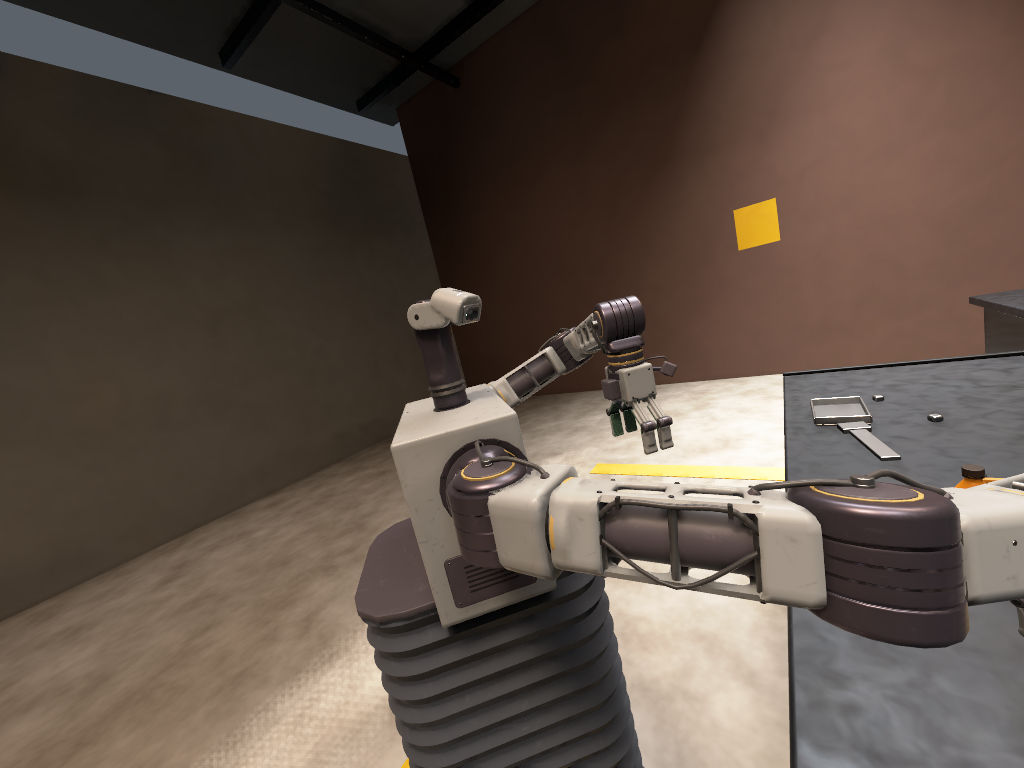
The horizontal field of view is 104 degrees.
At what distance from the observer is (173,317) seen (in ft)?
14.563

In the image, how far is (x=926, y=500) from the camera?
29.1 centimetres

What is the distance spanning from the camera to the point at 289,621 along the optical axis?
2.432m

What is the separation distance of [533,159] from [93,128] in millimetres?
5031

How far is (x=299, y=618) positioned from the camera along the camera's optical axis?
2438 millimetres

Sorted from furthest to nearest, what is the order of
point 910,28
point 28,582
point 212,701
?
point 910,28 → point 28,582 → point 212,701

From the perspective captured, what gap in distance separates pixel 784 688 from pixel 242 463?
5446mm

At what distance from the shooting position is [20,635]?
9.914 ft

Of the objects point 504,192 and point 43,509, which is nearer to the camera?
point 43,509

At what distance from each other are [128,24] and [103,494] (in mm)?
5029

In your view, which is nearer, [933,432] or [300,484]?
[933,432]

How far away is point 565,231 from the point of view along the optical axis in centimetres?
606.0

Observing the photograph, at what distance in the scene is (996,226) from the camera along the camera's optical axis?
3794mm

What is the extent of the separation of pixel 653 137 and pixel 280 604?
6.191m

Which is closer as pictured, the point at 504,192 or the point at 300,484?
the point at 300,484

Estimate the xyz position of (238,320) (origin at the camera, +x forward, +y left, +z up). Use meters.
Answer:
(4.960, 3.385, 0.786)

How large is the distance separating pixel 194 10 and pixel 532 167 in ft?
13.874

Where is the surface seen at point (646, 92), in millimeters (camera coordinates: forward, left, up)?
(5026, -1687, 3656)

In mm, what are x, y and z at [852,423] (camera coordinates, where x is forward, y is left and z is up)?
(1348, -1145, -133)

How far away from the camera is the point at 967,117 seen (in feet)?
12.190

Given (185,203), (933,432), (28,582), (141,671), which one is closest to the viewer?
(933,432)

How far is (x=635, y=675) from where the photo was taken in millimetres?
1584

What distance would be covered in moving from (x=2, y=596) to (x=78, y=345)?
2195 mm
